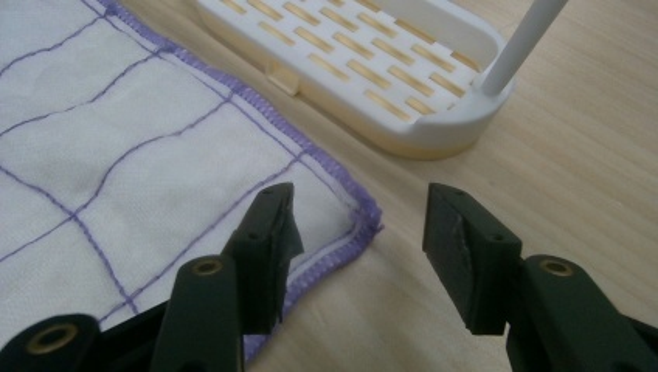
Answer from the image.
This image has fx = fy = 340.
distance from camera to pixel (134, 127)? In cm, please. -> It's 14.8 cm away.
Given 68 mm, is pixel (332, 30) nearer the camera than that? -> no
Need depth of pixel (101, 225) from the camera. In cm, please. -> 13.0 cm from the camera.
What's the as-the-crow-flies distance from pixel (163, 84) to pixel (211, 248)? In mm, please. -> I'd say 85 mm.
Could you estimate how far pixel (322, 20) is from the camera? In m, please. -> The camera is 0.160 m from pixel (322, 20).
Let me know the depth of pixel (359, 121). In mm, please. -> Pixel (359, 121) sits about 141 mm away.
